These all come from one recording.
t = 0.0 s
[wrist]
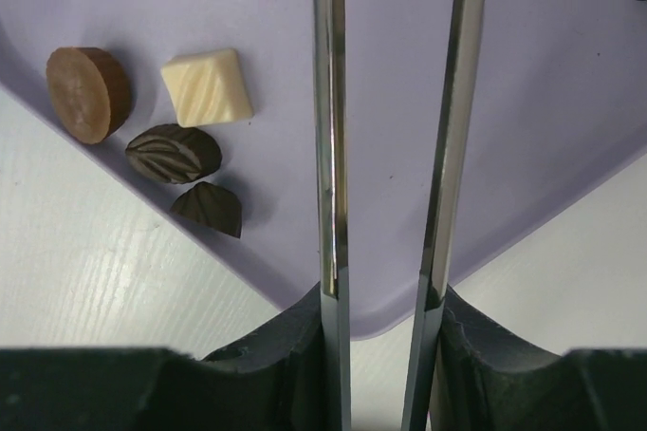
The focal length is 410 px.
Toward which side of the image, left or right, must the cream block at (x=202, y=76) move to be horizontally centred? right
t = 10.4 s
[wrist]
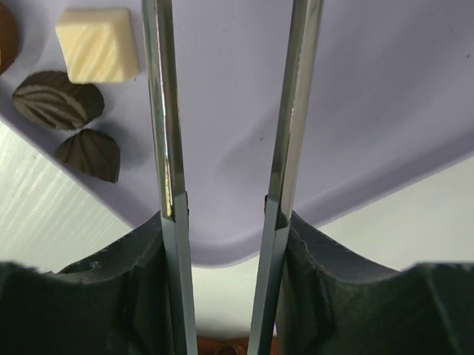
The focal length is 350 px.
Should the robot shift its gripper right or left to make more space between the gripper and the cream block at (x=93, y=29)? right
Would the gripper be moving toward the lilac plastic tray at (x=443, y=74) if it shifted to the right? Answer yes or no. yes
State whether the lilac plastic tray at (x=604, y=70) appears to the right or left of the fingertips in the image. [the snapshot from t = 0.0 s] right
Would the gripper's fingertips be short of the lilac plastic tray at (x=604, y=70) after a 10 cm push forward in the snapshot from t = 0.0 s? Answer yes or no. no
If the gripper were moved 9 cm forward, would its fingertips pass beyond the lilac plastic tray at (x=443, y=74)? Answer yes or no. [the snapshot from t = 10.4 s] yes
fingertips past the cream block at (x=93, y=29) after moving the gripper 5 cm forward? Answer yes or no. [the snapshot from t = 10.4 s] yes
